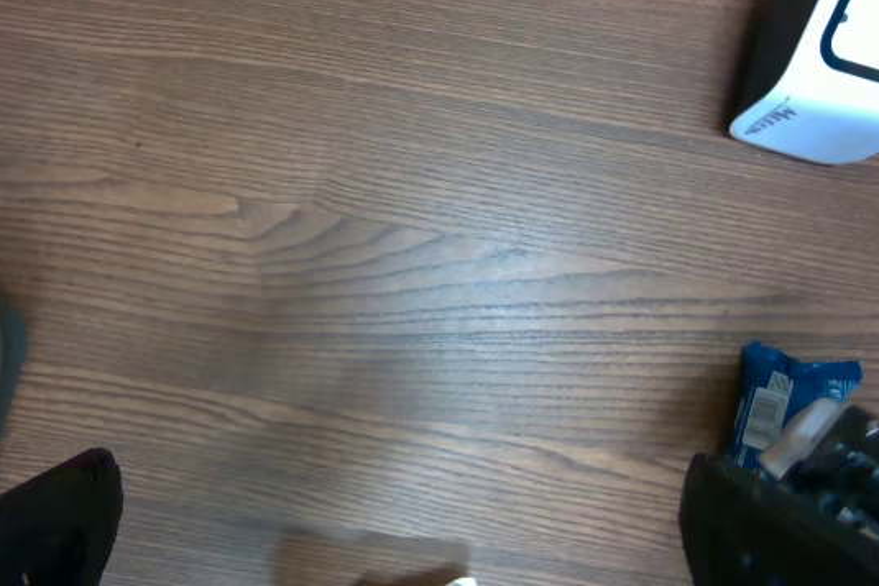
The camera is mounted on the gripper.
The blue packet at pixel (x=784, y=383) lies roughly 0.33 m from the fingertips.
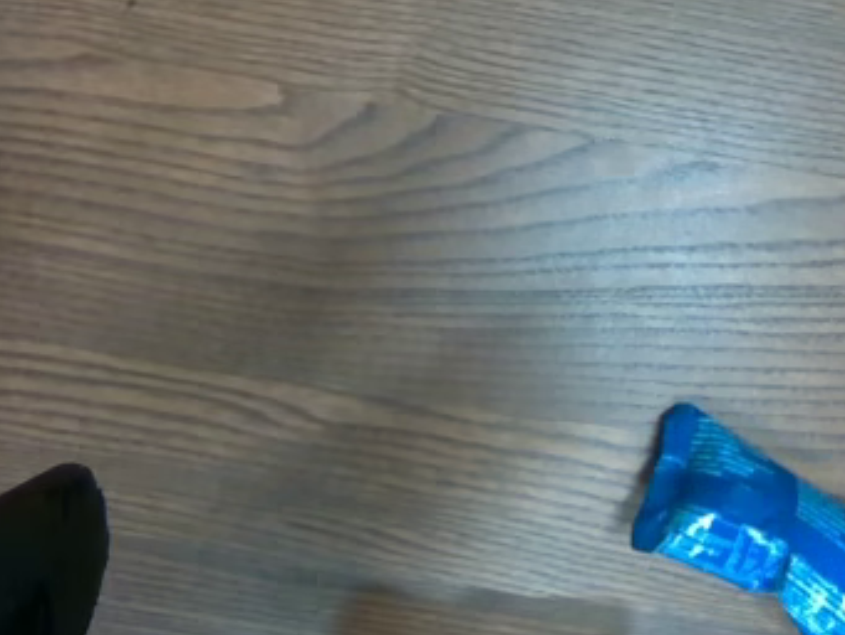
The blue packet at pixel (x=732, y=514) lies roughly 0.24 m from the fingertips.
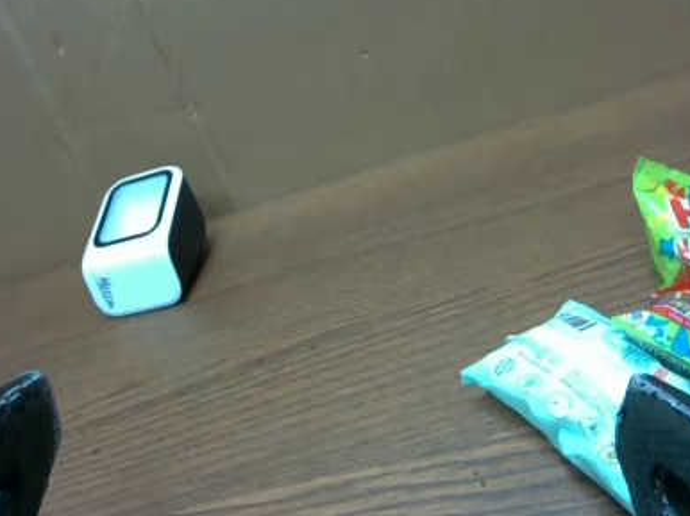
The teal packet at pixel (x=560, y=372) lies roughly 0.21 m from the fingertips.
